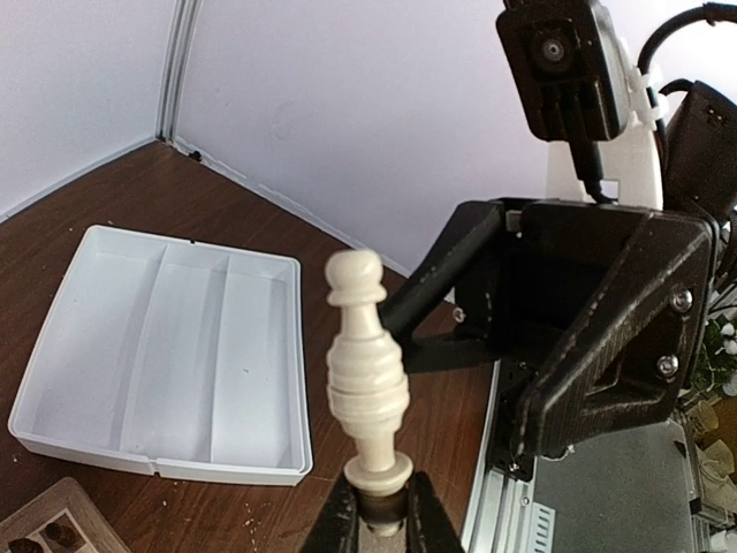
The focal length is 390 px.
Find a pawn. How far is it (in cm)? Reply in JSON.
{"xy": [366, 379], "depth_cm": 7.3}
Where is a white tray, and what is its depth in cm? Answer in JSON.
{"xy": [165, 369], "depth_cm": 34.9}
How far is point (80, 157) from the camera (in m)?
0.480
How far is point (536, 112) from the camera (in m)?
0.119
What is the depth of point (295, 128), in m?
0.594
